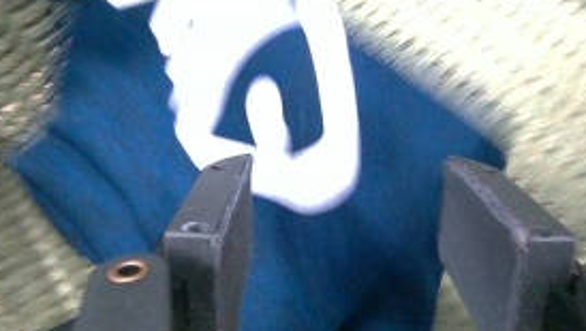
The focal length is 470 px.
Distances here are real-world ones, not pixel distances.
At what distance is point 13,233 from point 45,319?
56mm

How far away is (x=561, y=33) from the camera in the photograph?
248mm

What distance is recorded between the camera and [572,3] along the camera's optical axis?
25.5 cm

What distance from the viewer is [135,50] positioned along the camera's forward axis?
8.06 inches

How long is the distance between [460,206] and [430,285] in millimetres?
89

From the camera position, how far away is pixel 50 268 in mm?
249

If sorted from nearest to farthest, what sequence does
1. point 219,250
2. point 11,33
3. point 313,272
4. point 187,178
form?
point 219,250, point 313,272, point 187,178, point 11,33

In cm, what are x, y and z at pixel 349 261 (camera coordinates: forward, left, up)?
(17.2, -2.1, -3.5)

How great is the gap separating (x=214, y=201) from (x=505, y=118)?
0.20 meters

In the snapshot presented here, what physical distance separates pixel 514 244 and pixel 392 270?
0.336 feet

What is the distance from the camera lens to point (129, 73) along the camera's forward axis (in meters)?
0.21

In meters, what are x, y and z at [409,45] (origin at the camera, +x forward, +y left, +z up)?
(0.264, -0.067, 0.069)

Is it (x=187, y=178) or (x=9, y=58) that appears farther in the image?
(x=9, y=58)

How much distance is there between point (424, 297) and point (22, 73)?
24.0 cm

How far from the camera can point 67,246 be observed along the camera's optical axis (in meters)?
0.25

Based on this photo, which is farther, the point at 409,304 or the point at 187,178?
the point at 187,178

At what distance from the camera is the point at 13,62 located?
25.2 cm

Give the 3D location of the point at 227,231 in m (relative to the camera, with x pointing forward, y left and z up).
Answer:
(0.077, 0.011, -0.011)

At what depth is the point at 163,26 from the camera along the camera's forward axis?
19.9 centimetres

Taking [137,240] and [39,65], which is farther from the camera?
[39,65]

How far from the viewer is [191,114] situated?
0.648 ft

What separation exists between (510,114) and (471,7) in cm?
7.4

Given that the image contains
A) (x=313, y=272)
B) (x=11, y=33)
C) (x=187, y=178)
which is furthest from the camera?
(x=11, y=33)
